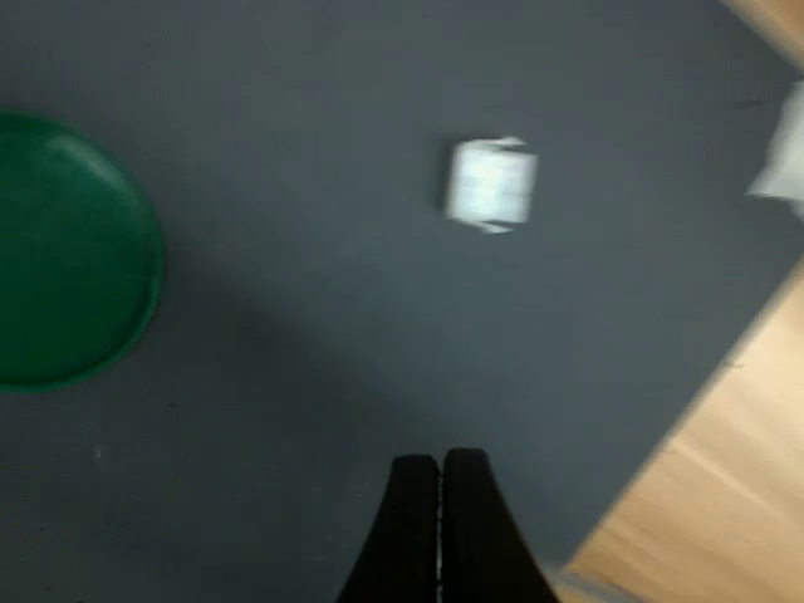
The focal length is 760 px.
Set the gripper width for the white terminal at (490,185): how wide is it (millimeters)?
30
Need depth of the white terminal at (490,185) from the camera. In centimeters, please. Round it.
25
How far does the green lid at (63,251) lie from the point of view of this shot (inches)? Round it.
10
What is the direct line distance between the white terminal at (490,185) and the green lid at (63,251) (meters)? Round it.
0.14
